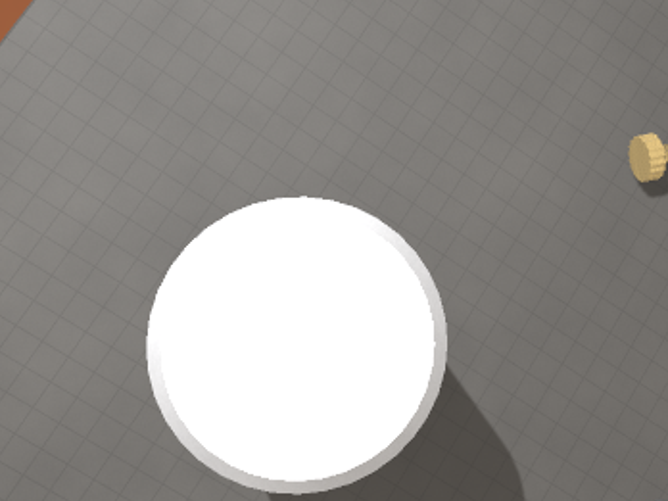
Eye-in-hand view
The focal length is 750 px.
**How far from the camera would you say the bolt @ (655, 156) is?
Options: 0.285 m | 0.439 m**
0.285 m

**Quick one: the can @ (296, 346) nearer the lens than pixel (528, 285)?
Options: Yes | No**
Yes

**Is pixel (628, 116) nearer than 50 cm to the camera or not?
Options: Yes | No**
Yes

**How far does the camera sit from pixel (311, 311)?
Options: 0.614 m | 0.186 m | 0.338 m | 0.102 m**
0.186 m

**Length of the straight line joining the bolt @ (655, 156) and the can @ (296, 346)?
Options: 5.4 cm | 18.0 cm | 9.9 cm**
18.0 cm

